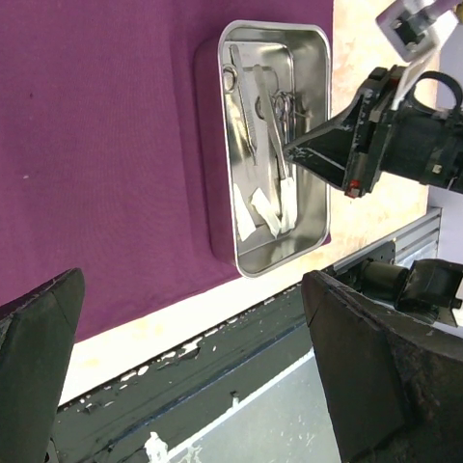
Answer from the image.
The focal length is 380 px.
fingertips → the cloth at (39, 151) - 19 cm.
